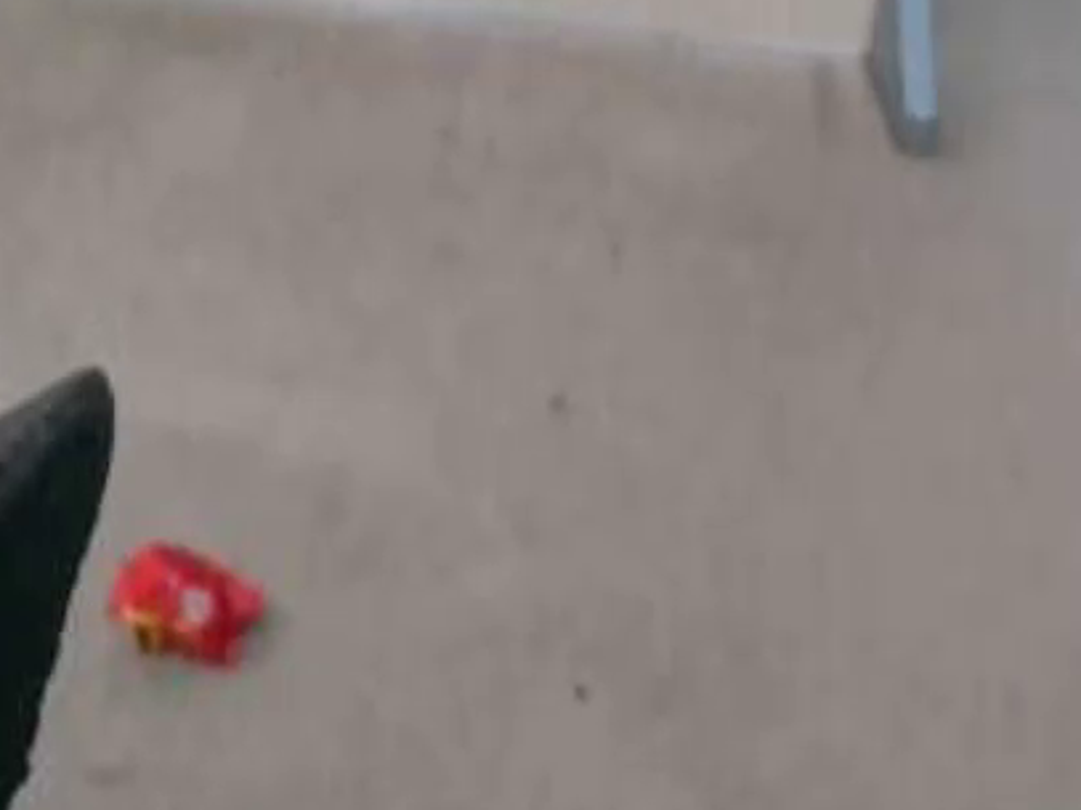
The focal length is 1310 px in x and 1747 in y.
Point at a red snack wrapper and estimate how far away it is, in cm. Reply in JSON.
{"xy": [192, 606], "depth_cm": 60.9}
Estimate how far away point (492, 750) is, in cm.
58.3
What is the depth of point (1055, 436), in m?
0.774
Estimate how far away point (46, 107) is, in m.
0.978
